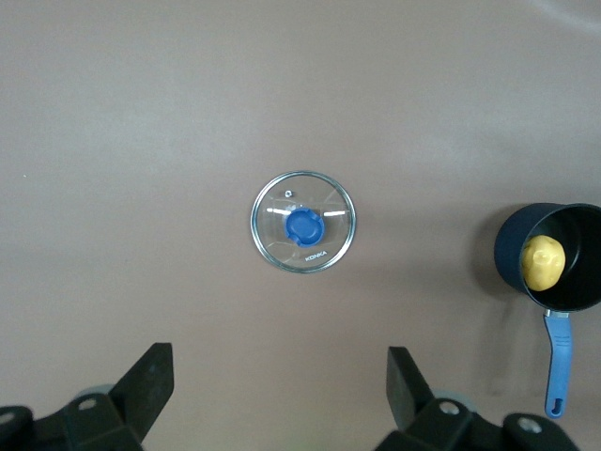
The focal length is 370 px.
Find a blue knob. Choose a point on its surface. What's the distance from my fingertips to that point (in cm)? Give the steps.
Where the fingertips would meet: pixel (280, 367), depth ≈ 16.4 cm
Blue knob: pixel (303, 227), depth ≈ 55.9 cm
Forward = object depth - fingertip depth = 55.9 - 16.4 = 39.5 cm
Right of the fingertips ≈ 1.1 cm
Down from the fingertips ≈ -6.5 cm
Distance = sqrt(forward^2 + right^2 + down^2) = sqrt(39.5^2 + 1.1^2 + (-6.5)^2) = 40.0 cm
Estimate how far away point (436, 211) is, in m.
0.62
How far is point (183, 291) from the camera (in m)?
0.62
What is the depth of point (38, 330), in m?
0.62
